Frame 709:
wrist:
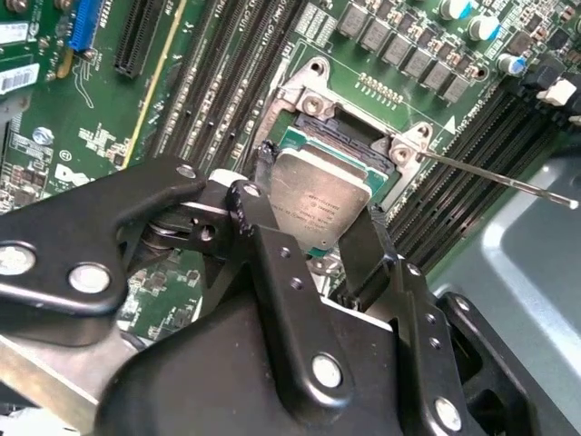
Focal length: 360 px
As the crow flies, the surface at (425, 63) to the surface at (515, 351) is 5 inches.
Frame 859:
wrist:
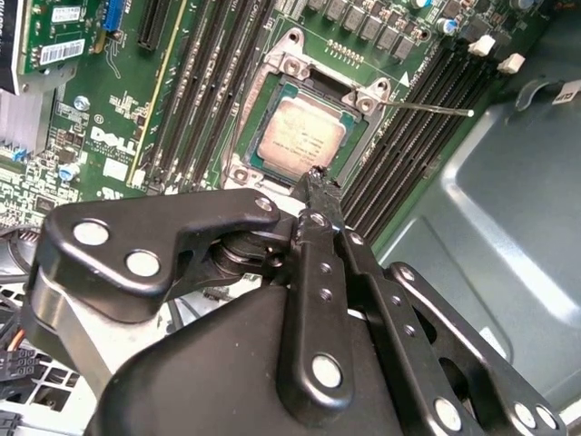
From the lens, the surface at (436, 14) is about 7 inches away.
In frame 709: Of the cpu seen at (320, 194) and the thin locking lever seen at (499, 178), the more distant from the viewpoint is the cpu.
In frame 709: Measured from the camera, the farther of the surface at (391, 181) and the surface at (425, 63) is the surface at (391, 181).
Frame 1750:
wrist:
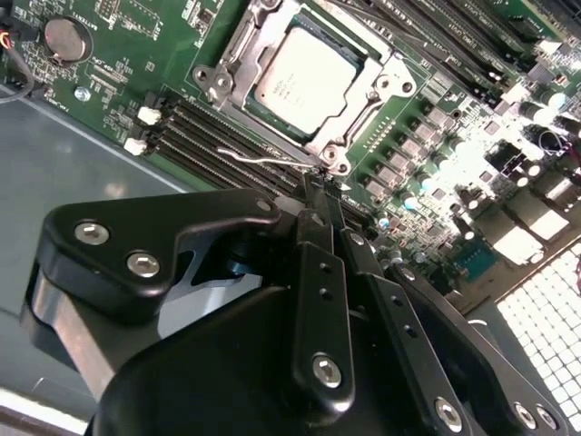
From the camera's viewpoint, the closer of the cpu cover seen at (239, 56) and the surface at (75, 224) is the surface at (75, 224).
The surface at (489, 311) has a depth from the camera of 8 inches.
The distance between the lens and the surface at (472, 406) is 3 inches.
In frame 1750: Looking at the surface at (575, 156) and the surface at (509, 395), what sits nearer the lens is the surface at (509, 395).
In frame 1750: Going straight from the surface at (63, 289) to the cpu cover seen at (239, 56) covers 6 inches.
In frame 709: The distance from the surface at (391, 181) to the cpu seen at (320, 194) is 2 inches.
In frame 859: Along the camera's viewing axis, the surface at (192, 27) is 7 inches out.
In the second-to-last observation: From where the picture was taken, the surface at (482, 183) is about 8 inches away.
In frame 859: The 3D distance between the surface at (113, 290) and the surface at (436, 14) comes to 8 inches.
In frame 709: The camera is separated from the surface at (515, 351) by 6 inches.
